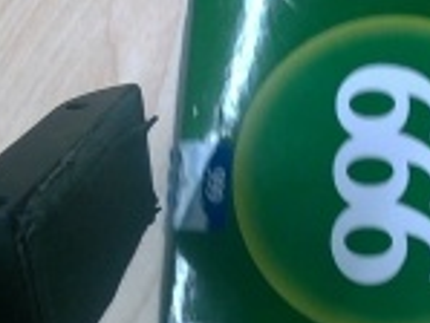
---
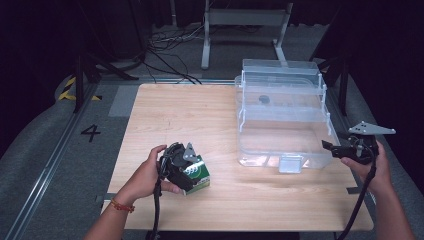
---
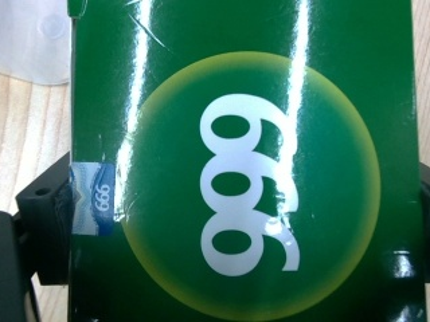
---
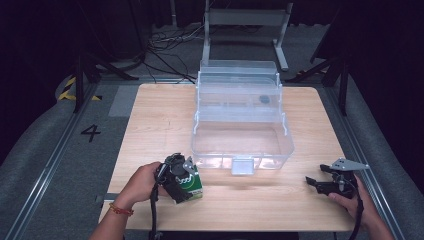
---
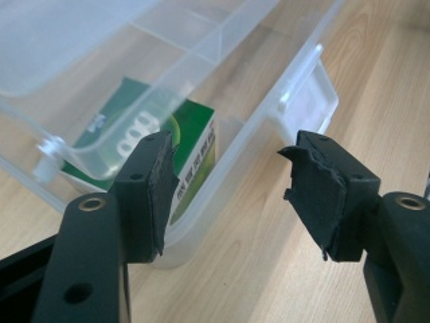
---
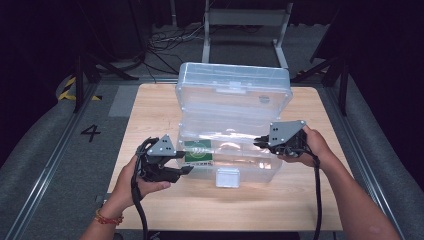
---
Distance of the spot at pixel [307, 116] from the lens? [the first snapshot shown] 10.0 cm
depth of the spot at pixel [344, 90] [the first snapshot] 9.8 cm
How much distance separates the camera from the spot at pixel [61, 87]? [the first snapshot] 21.0 cm
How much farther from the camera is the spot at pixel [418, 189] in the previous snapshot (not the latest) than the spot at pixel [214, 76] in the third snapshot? 19.7 cm
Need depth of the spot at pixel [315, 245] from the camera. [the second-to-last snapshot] 24.0 cm
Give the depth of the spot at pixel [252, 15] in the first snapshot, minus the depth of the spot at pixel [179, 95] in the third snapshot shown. 3.6 cm
